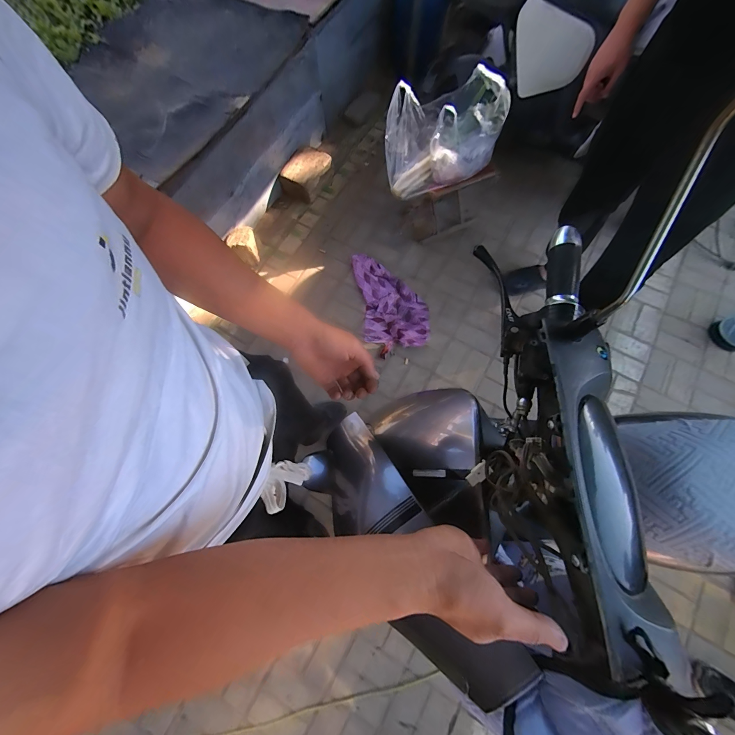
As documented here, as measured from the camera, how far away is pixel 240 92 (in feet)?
4.014

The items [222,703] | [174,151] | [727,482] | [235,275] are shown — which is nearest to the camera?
[235,275]

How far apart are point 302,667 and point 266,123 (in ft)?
6.949

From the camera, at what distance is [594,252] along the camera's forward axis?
4.905 ft

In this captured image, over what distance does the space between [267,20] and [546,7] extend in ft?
3.579

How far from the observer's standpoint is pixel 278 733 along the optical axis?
3.280 feet

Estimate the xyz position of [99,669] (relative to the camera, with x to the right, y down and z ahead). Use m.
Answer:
(-0.171, 0.192, 0.197)

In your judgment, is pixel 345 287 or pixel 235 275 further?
pixel 345 287

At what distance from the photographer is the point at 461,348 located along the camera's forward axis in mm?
1402

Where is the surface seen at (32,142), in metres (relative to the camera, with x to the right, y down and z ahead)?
(-0.170, -0.114, 0.157)

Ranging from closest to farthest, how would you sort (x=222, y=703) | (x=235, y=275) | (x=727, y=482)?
(x=235, y=275)
(x=727, y=482)
(x=222, y=703)

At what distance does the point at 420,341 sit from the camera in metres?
1.387

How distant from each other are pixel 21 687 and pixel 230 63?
6.060 feet

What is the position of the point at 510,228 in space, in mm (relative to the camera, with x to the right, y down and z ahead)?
(676, -654, 1463)

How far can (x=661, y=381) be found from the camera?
4.243ft

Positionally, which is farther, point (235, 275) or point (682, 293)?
point (682, 293)

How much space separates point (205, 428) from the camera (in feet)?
0.960

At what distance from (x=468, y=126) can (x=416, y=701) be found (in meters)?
1.996

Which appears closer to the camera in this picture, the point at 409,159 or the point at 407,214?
the point at 409,159

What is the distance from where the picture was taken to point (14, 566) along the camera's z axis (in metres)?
0.147

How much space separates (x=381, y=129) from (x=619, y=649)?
216.9 centimetres

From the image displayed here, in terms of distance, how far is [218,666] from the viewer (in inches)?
8.40

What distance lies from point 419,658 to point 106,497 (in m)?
1.265
